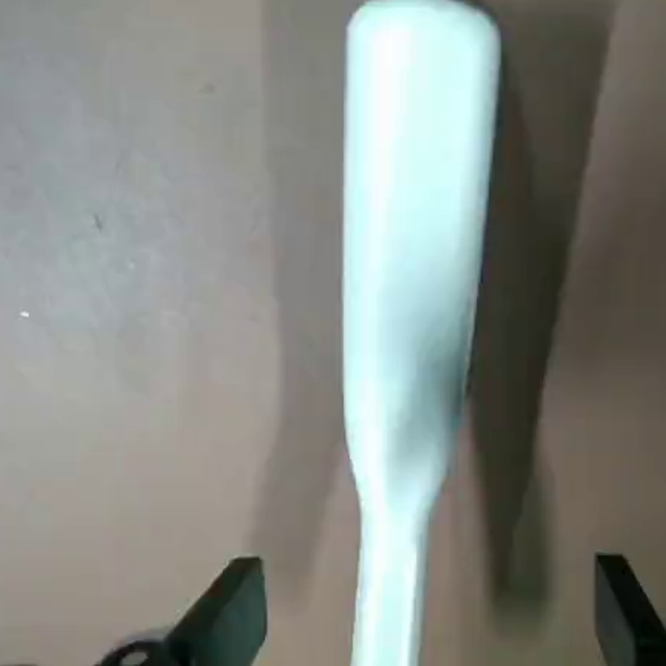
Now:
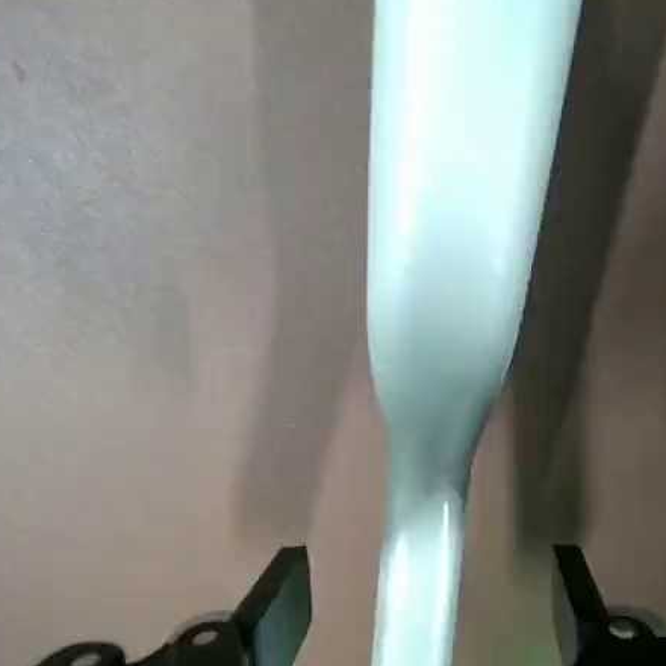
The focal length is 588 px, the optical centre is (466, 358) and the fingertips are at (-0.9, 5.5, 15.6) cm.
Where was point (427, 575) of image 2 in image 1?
[394, 597]
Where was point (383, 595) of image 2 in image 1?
[357, 634]
